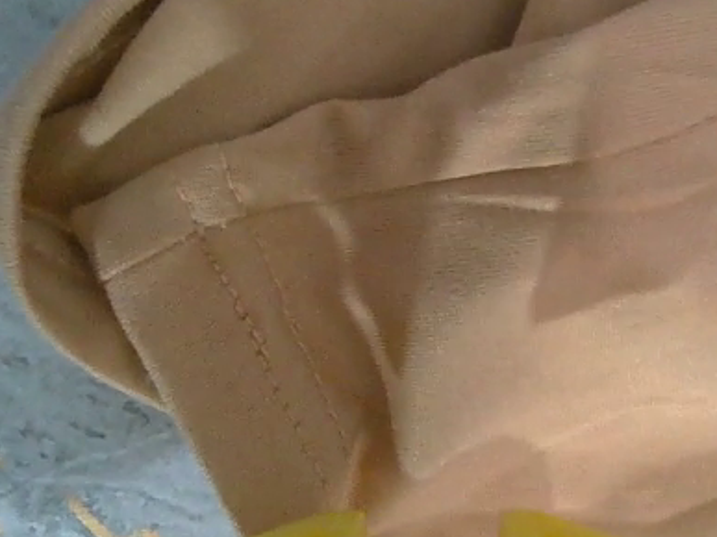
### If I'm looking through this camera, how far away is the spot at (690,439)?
5 inches

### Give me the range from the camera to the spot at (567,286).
4 inches

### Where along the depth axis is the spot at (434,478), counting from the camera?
4 inches

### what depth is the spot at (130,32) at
3 inches

